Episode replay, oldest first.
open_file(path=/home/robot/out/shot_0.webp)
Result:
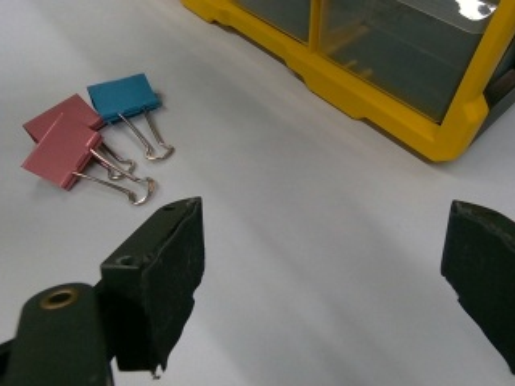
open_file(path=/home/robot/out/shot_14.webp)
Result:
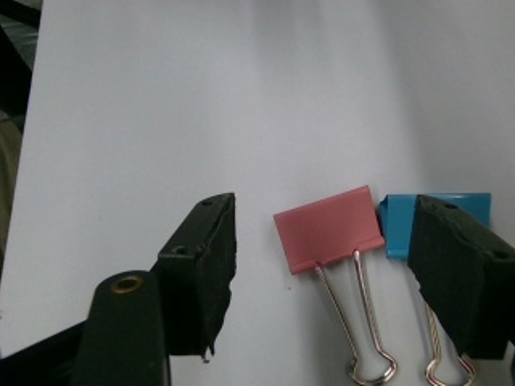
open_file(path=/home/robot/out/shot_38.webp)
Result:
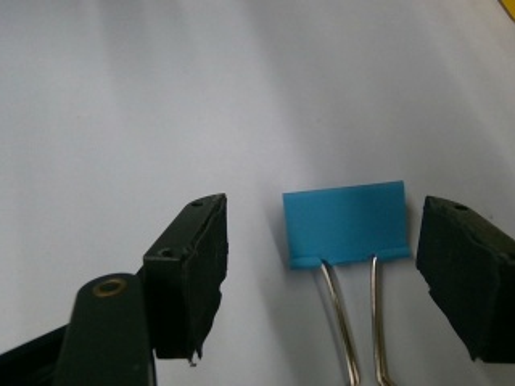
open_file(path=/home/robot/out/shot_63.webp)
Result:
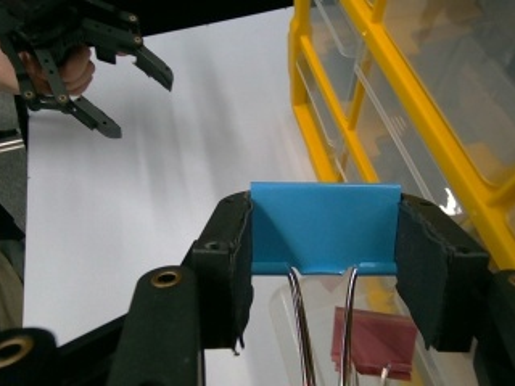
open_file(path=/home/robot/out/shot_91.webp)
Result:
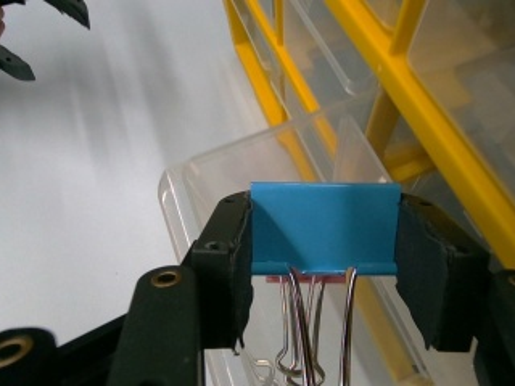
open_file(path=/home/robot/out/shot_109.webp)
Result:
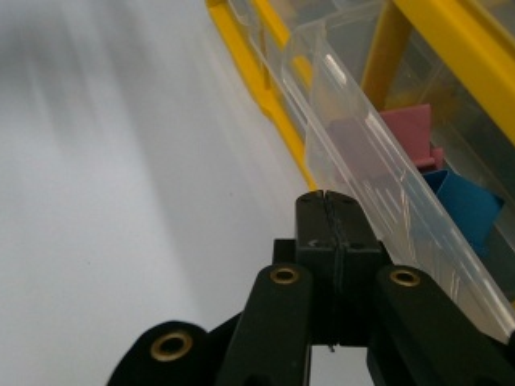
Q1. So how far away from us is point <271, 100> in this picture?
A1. 0.312 metres.

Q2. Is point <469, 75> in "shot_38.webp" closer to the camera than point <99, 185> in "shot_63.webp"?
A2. Yes.

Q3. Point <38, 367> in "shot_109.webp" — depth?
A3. 0.269 metres.

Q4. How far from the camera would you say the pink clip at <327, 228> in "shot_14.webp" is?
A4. 0.139 metres.

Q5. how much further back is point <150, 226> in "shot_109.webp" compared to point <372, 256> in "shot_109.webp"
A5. 0.227 metres.

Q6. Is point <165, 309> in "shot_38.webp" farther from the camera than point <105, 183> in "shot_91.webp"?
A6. No.

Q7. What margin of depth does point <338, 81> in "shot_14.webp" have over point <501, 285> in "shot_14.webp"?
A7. 0.121 metres.

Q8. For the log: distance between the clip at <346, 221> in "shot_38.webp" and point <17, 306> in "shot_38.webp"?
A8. 0.124 metres.

